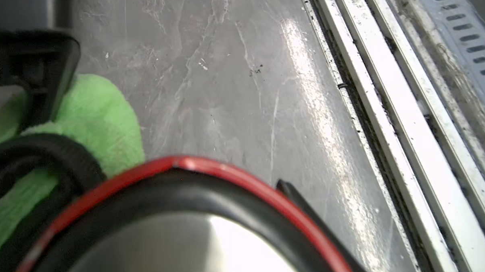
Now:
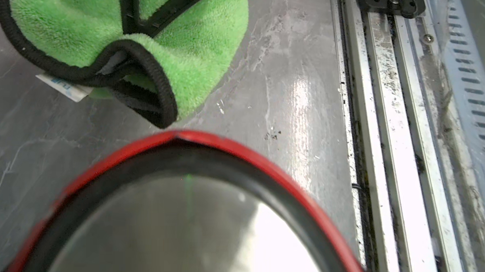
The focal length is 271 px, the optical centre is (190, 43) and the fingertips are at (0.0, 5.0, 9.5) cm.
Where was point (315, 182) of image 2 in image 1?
[304, 96]
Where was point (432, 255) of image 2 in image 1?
[421, 115]
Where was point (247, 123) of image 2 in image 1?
[230, 69]
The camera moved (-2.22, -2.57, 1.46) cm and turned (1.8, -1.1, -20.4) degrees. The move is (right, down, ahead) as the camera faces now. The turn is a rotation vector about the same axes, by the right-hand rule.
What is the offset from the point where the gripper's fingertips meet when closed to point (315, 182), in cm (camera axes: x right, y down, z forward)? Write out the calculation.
In image 1: (304, 96)
Lens distortion: small, but non-square pixels can throw off triangulation
Estimated depth ≈ 24.6 cm
Right of the camera ≈ 11.4 cm
Down from the camera ≈ 11.9 cm
Offset = (right, down, depth) - fingertips = (11.4, 11.9, 24.6) - (0.0, 5.0, 9.5) = (11.4, 6.9, 15.1) cm
Between the fingers? no
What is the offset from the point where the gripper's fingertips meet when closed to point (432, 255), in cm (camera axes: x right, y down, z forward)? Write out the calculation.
In image 1: (421, 115)
Lens distortion: small, but non-square pixels can throw off triangulation
Estimated depth ≈ 22.2 cm
Right of the camera ≈ 20.0 cm
Down from the camera ≈ 16.4 cm
Offset = (right, down, depth) - fingertips = (20.0, 16.4, 22.2) - (0.0, 5.0, 9.5) = (20.0, 11.4, 12.7) cm
Between the fingers? no
